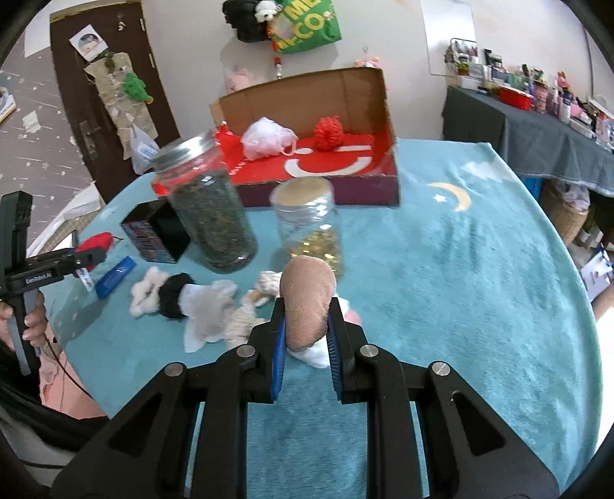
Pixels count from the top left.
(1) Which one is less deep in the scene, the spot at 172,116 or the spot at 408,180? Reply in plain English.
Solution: The spot at 408,180 is nearer the lens.
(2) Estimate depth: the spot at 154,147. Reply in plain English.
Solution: About 117.4cm from the camera.
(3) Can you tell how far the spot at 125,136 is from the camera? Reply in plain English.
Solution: Approximately 103.8cm.
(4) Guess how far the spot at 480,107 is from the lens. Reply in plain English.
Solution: About 55.5cm.
